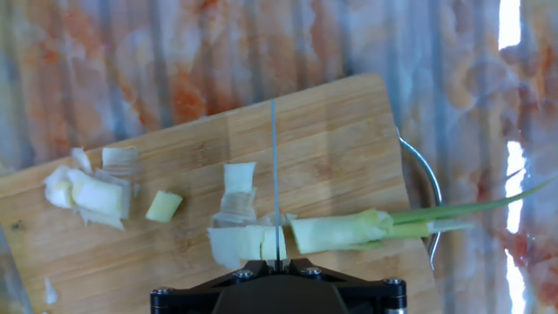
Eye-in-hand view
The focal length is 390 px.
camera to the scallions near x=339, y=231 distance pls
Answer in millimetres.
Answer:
The camera is 325 mm from the scallions near x=339, y=231.
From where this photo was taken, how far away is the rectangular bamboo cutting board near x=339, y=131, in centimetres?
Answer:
The rectangular bamboo cutting board near x=339, y=131 sits about 33 cm away.
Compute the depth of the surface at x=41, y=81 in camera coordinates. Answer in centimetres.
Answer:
Approximately 33 cm.
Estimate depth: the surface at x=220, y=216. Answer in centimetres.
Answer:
It's about 33 cm away.
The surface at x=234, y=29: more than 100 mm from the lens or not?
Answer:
yes
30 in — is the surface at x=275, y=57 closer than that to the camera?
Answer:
yes
